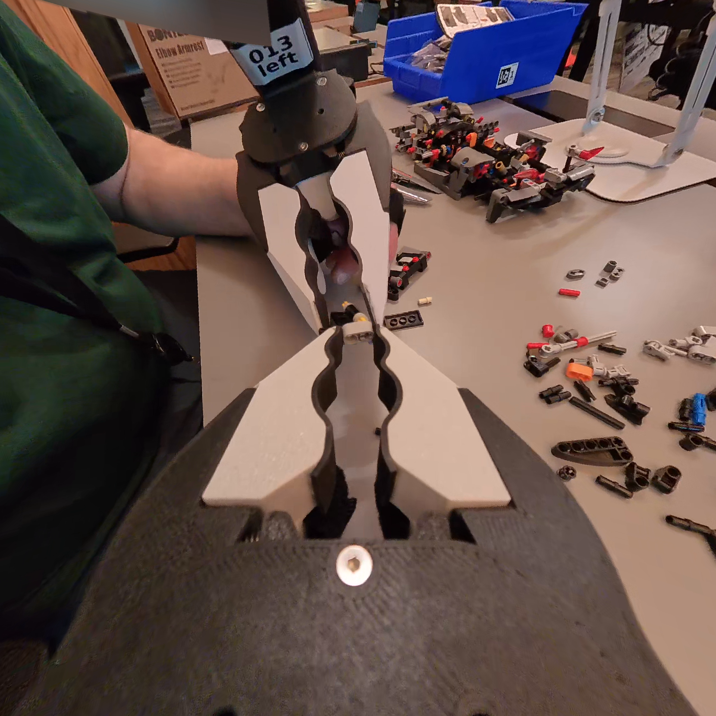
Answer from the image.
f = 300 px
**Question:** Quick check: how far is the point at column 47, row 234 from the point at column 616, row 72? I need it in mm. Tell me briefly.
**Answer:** Around 3845 millimeters.

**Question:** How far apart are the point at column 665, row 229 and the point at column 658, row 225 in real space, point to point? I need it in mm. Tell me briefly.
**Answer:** approx 9 millimeters

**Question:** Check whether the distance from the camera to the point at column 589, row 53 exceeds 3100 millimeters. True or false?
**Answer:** false

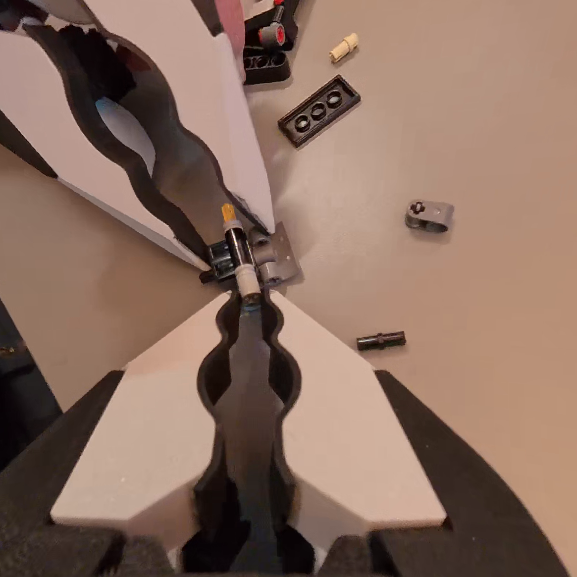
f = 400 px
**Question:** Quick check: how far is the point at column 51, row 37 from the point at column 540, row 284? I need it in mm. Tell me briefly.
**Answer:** Around 171 millimeters.

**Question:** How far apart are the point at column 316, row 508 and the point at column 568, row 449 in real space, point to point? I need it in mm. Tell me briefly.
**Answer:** approx 94 millimeters

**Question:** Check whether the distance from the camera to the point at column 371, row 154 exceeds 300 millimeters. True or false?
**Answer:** false

